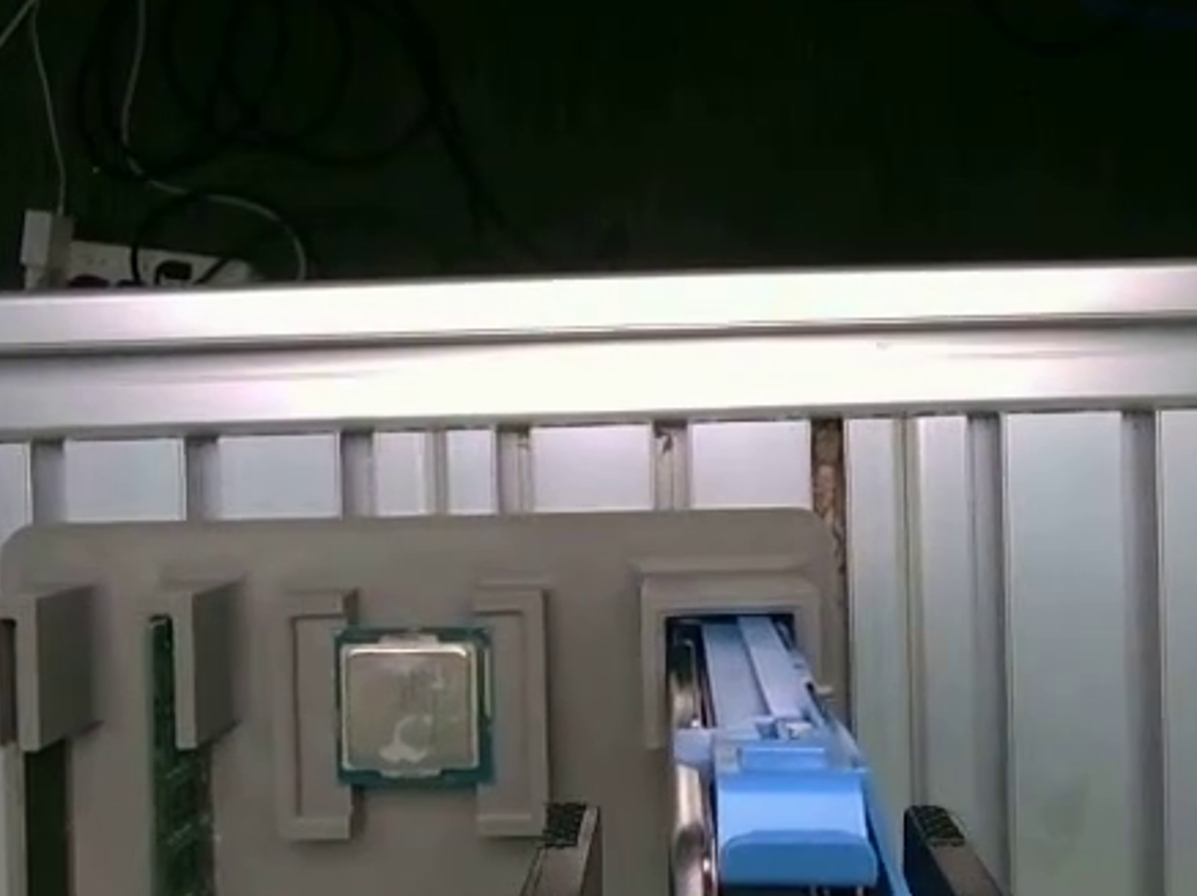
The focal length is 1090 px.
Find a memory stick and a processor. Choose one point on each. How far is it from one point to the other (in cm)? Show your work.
Memory stick: at (173, 795), depth ≈ 24.7 cm
Processor: at (414, 708), depth ≈ 25.5 cm
Difference in the image plane ≈ 5.7 cm
Depth difference = 25.5 - 24.7 = 0.8 cm
Total distance = √(difference in the image plane² + depth difference²) = √(5.7² + 0.8²) = 5.8 cm
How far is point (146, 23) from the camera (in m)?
1.12
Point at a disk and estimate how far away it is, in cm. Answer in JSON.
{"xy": [782, 806], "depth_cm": 12.8}
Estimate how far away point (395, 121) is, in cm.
111.5
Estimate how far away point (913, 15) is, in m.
1.12
